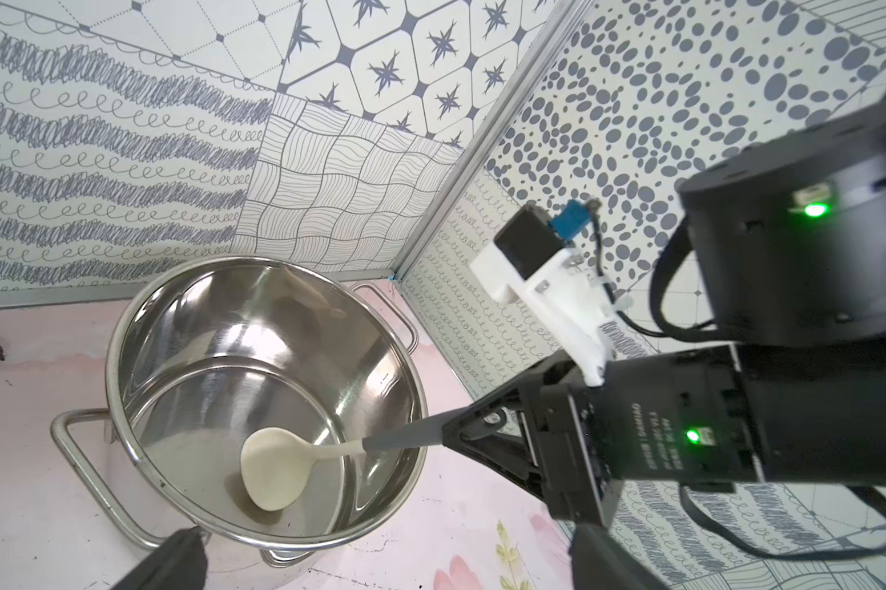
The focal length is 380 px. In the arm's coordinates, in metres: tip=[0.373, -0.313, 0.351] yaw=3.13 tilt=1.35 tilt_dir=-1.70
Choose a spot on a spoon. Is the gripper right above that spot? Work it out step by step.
Spoon: at (277, 456)
Going straight down, the gripper lands: below the image
Gap right in the image ≈ 0.014 m
Gap up in the image ≈ 0.183 m
Image right, in the arm's axes = (cos(yaw), sin(yaw)) = (cos(3.13), sin(3.13)) = (-1.000, 0.012)
Image up, in the arm's axes = (-sin(yaw), cos(yaw)) = (-0.012, -1.000)
Move = gap right · image right + gap up · image up = 0.014 · (-1.000, 0.012) + 0.183 · (-0.012, -1.000) = (-0.016, -0.183) m
Goal = tip + move = (0.373, -0.313) + (-0.016, -0.183) = (0.357, -0.496) m
Distance to move = √((-0.016)² + (-0.183)²) = 0.184 m
Lined up (within 0.02 m)? 0.184 ≥ 0.02, so no
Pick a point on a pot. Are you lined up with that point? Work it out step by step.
Pot: at (247, 346)
Going straight down, the gripper lands: below the image
Gap right in the image ≈ -0.052 m
Gap up in the image ≈ 0.306 m
Image right, in the arm's axes = (cos(yaw), sin(yaw)) = (cos(3.13), sin(3.13)) = (-1.000, 0.012)
Image up, in the arm's axes = (-sin(yaw), cos(yaw)) = (-0.012, -1.000)
Move = gap right · image right + gap up · image up = -0.052 · (-1.000, 0.012) + 0.306 · (-0.012, -1.000) = (0.048, -0.307) m
Goal = tip + move = (0.373, -0.313) + (0.048, -0.307) = (0.421, -0.620) m
Distance to move = √(0.048² + (-0.307)²) = 0.311 m
Lined up (within 0.02 m)? 0.311 ≥ 0.02, so no
